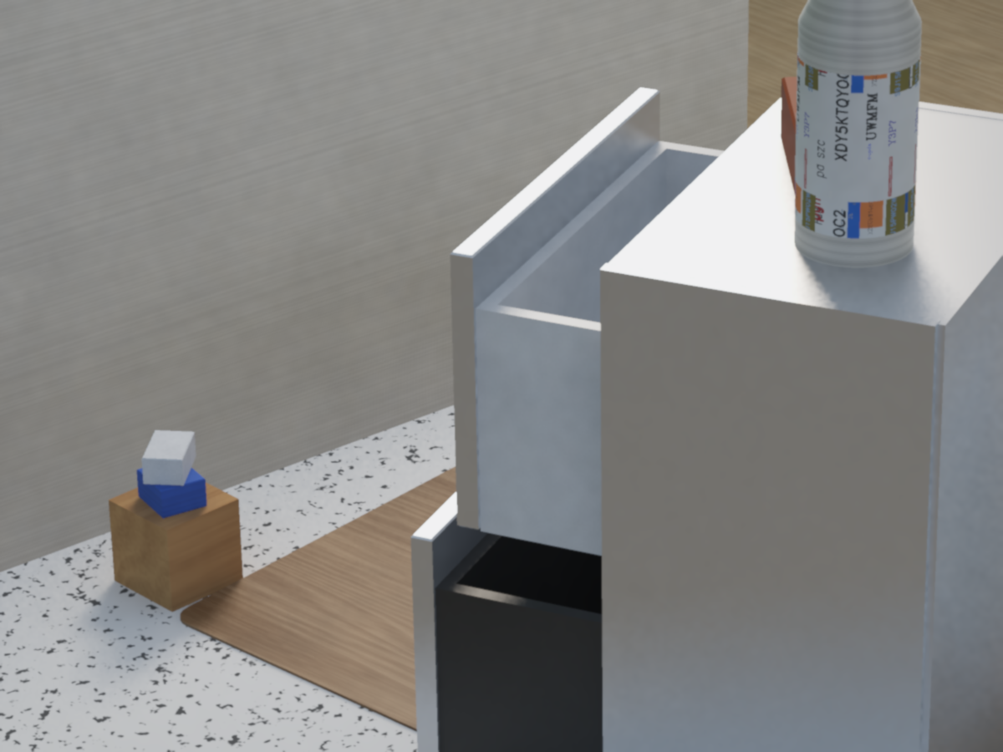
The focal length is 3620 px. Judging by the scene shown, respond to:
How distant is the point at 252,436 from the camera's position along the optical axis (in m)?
2.465

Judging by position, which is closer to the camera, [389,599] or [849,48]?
[849,48]

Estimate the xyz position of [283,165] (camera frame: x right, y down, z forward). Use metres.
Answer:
(-0.145, -0.140, 2.403)

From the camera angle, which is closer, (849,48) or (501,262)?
(849,48)

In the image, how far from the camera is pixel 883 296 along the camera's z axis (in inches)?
65.75

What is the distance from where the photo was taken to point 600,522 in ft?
5.831

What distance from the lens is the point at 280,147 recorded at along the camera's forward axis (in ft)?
7.859

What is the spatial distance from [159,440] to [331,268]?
1.301 ft

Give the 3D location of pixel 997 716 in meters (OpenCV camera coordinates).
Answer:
(0.254, 0.174, 1.852)

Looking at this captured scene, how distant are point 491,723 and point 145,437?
61.0 cm

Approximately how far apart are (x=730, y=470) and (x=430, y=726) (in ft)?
0.829

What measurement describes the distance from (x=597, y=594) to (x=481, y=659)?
199 millimetres

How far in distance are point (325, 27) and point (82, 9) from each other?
0.194 m

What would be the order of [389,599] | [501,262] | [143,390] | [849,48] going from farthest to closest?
[143,390]
[389,599]
[501,262]
[849,48]

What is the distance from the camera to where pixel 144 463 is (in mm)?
2069

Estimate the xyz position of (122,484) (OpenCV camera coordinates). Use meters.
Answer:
(-0.252, 0.072, 2.406)

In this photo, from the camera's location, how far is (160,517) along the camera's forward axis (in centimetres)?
207.8

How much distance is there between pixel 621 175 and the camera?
1.905 metres

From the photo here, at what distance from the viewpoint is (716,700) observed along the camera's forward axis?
177.5cm

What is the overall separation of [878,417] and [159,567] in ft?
1.843

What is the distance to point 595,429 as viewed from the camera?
175.6 centimetres

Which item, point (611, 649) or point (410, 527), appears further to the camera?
point (410, 527)

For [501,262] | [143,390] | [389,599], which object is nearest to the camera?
[501,262]
